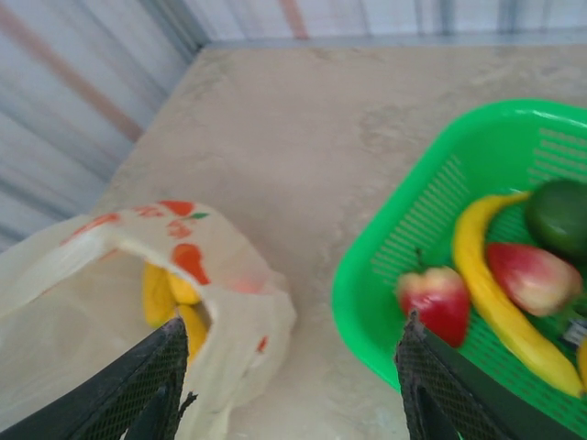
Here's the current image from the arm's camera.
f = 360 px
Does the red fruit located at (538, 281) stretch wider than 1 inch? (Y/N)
Y.
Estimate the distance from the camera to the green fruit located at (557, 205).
Close to 11.7 inches.
